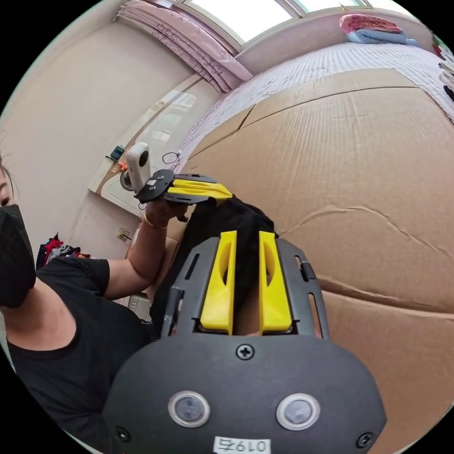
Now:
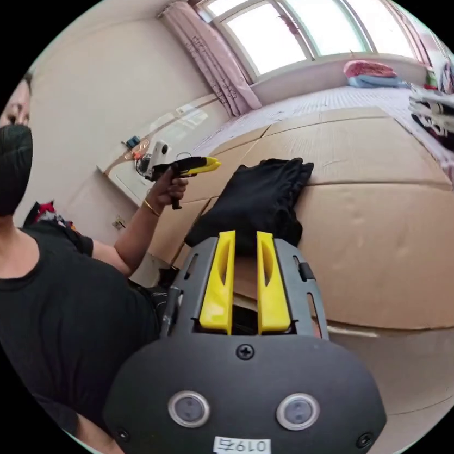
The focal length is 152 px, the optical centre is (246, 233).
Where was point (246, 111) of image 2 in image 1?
[236, 84]
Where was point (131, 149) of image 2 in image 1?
[117, 162]
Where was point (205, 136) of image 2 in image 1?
[194, 122]
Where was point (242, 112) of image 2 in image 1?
[233, 87]
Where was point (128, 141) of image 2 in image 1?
[112, 154]
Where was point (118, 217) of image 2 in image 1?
[121, 229]
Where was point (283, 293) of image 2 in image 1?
moved
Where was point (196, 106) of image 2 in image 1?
[182, 91]
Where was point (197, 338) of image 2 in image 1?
on the gripper
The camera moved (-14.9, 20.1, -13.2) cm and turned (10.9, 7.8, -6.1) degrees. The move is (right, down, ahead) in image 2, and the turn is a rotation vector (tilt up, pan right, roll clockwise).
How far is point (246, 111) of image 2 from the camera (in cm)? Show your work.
In image 1: (236, 84)
Lens distortion: too large to triangulate
Depth ≈ 198.7 cm
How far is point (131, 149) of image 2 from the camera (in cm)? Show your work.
In image 1: (117, 162)
Lens distortion: too large to triangulate
Depth ≈ 108.2 cm
